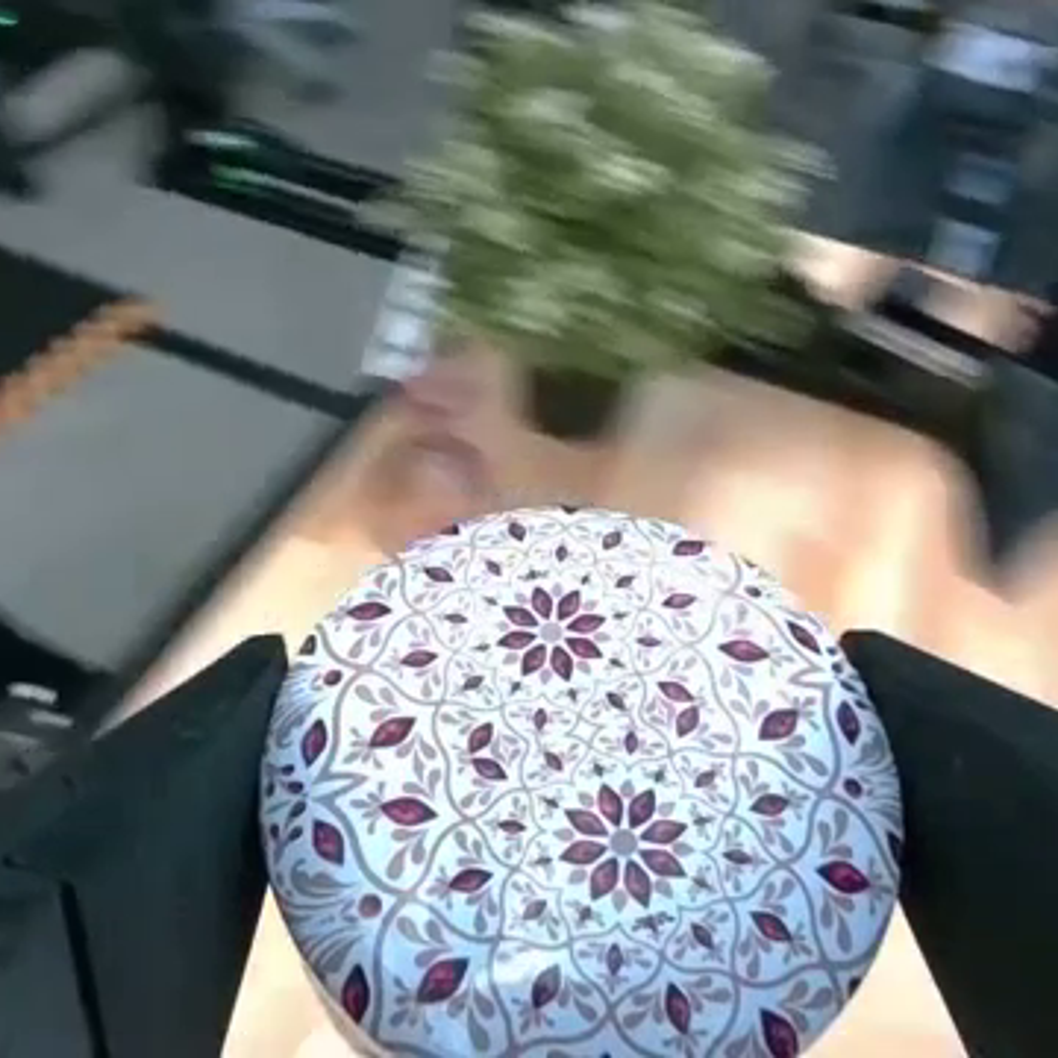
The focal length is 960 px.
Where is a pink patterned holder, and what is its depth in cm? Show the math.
Position in the image: (580, 777)
Opposite edges: (265, 783), (894, 783)
Size in pixels = 894 − 265 = 629 px
Actual size ≈ 5.9 cm
Depth = focal length × actual size / size in pixels = 960 × 5.9 / 629 = 9.0 cm
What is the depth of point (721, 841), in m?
0.084
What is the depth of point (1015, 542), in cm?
33.7
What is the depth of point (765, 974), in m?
0.080
